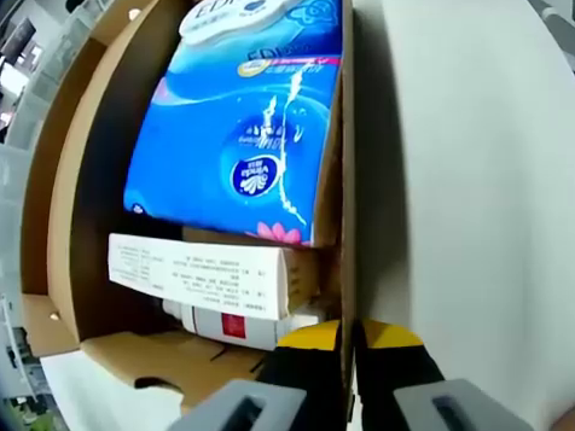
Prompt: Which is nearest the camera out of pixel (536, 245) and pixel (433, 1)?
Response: Pixel (536, 245).

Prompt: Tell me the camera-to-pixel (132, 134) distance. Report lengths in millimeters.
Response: 149 millimeters.

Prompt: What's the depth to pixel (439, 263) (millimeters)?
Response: 129 millimeters.

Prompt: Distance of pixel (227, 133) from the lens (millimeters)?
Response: 114 millimeters.

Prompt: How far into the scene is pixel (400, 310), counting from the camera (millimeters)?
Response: 133 millimeters.

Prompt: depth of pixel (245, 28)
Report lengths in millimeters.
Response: 129 millimeters.

